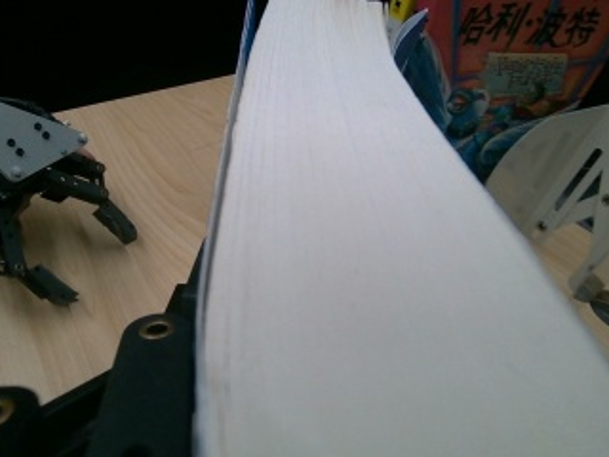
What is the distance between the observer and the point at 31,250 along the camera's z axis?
13.38 inches

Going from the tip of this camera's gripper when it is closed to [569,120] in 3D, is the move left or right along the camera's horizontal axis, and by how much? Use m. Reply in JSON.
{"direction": "right", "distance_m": 0.198}

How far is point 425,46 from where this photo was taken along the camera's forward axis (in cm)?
25.7

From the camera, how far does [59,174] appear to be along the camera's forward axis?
306mm

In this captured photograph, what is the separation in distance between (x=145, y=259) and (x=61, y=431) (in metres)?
0.310

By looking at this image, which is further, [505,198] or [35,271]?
[505,198]

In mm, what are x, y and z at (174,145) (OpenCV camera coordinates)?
(-153, -97, 474)

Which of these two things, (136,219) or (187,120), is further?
(187,120)

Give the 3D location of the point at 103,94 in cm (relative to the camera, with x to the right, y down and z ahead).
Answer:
(-34.6, -23.2, 68.5)

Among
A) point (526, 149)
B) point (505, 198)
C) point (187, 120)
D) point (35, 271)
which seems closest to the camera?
point (35, 271)

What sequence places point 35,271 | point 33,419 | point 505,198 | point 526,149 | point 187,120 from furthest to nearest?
point 187,120 > point 505,198 > point 526,149 > point 35,271 > point 33,419

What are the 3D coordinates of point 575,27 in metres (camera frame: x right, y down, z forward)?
(0.183, -0.136, 0.296)

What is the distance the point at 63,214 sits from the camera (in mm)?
375

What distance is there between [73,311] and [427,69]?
1.007 ft

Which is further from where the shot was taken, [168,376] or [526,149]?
[526,149]

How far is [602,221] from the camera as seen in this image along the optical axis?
352 mm

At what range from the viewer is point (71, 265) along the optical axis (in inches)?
13.19

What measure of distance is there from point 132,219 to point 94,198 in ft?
0.196

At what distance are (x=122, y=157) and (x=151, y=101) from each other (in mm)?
126

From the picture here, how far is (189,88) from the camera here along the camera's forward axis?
575 millimetres

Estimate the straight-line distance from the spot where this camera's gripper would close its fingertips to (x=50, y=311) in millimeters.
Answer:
278

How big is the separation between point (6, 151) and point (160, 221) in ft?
0.526

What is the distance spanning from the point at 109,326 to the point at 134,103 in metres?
0.336

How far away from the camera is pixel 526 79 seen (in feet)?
1.024

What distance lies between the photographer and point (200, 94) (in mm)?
568

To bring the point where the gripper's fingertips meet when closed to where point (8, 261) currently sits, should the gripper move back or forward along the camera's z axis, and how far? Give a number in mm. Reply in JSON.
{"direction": "forward", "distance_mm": 156}

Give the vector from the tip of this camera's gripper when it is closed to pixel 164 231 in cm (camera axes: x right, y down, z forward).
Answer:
(-13.0, -0.4, 26.6)
